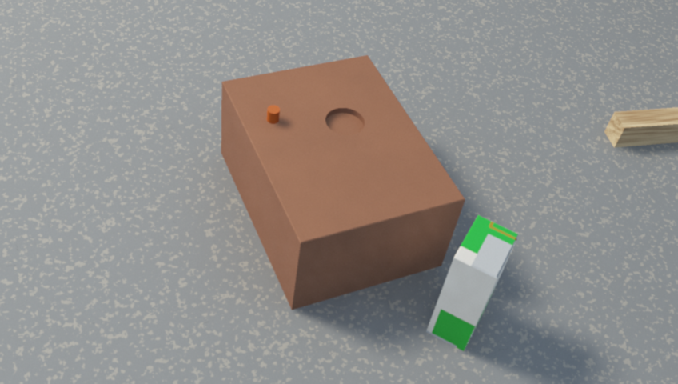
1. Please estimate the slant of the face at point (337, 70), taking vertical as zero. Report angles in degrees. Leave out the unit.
90
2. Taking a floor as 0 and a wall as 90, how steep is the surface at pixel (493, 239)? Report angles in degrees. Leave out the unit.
0
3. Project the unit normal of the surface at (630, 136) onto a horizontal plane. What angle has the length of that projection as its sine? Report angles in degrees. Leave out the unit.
90
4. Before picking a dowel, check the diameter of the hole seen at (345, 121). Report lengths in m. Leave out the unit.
0.024
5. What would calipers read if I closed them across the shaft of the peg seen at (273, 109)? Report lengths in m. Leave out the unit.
0.007
